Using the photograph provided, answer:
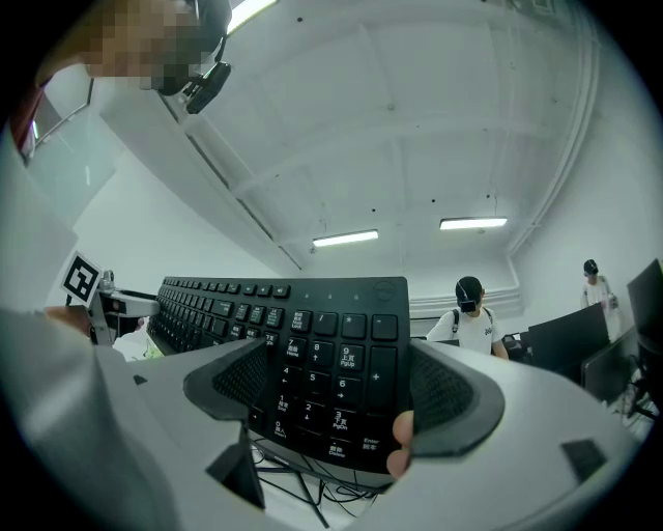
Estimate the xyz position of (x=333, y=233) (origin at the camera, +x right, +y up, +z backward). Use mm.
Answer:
(1, 650, -3258)

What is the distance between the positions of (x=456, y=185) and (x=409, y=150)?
102.7cm

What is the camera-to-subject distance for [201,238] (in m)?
1.963

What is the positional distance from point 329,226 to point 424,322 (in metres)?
2.856

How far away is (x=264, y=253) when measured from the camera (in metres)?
3.369

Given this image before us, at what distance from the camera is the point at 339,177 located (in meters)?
2.372

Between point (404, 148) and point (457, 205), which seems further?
point (457, 205)

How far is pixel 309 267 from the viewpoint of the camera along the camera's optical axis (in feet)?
15.337

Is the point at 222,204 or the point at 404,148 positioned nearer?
the point at 404,148

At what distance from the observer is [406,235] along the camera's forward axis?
308.6 centimetres

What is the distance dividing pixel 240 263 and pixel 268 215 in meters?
1.259

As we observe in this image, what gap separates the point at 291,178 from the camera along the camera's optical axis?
8.069ft

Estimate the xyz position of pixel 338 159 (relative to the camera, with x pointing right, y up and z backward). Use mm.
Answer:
(79, 1592, -2103)

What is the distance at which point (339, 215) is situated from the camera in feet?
9.946

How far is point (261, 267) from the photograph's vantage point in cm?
317.7

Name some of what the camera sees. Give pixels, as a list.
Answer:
- keyboard (320,352)

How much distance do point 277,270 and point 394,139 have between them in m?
3.477
